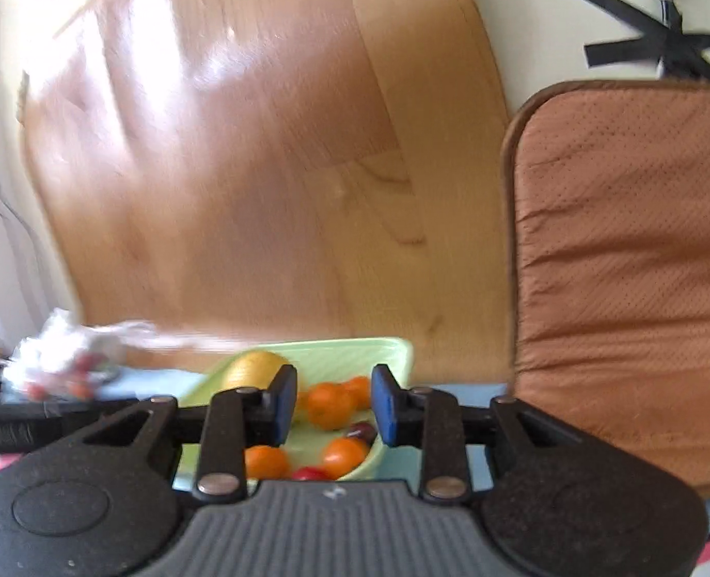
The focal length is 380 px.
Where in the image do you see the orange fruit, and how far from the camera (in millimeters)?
[329,405], 276 millimeters

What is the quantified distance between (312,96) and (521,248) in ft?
0.660

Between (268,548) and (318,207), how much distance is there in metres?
0.308

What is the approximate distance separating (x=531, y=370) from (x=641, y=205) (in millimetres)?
157

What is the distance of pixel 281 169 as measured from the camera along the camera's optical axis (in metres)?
0.321

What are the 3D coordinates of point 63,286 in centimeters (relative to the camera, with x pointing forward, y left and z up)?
(61.8, 58.9, 0.2)

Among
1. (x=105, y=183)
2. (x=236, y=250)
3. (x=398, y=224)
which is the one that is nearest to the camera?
(x=398, y=224)

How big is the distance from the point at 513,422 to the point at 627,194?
232 mm

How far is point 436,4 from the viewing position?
205mm

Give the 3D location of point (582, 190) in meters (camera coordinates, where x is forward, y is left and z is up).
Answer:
(0.232, -0.162, 0.069)

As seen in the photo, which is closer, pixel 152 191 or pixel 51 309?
pixel 152 191

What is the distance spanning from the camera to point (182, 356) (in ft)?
1.532

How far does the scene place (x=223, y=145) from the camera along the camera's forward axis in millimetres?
329

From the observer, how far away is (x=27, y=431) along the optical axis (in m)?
0.156

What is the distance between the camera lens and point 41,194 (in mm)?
520

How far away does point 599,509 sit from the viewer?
0.144 feet

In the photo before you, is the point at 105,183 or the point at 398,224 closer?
the point at 398,224

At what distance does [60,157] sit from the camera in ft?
1.484
